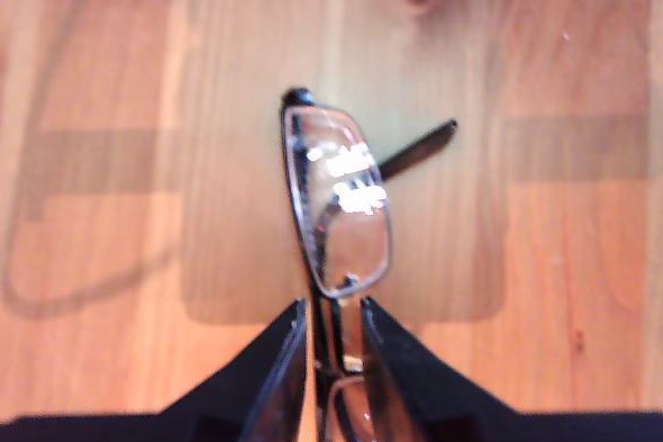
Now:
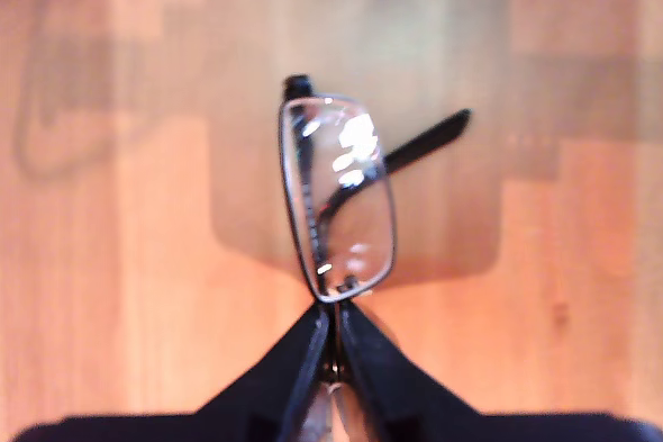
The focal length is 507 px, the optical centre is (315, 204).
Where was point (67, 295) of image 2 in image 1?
[80, 288]
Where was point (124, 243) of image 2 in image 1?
[150, 239]
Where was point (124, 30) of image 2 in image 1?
[181, 36]
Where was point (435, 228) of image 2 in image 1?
[463, 249]
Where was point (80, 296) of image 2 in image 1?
[93, 290]
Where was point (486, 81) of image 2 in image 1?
[516, 118]
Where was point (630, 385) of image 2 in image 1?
hidden
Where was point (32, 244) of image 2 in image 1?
[50, 232]
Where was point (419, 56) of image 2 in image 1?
[457, 90]
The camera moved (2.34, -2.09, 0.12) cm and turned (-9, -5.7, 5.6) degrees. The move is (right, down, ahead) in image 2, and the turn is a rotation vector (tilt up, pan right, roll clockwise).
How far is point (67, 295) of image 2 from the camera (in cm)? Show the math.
In image 1: (80, 288)
Lens distortion: small
Corrected for the turn = (80, 288) rotated by (9, 5.7, -5.6) degrees = (147, 225)
Disparity in x = 147 - 67 = 80 px
Pixels from centre = 147 - 315 = -168 px
Depth = (focal length * move right - pixels from centre * move ahead) / disparity = (507 * 2.34 - (-168) * 0.12) / 80 = (1186.38 - (-20.16)) / 80 = 1206.54 / 80 = 15.1 cm
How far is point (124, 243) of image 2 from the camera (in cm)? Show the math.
In image 1: (150, 239)
Lens distortion: small
Corrected for the turn = (150, 239) rotated by (9, 5.7, -5.6) degrees = (205, 172)
Disparity in x = 205 - 124 = 81 px
Pixels from centre = 205 - 315 = -110 px
Depth = (focal length * move right - pixels from centre * move ahead) / disparity = (507 * 2.34 - (-110) * 0.12) / 81 = (1186.38 - (-13.2)) / 81 = 1199.58 / 81 = 14.8 cm
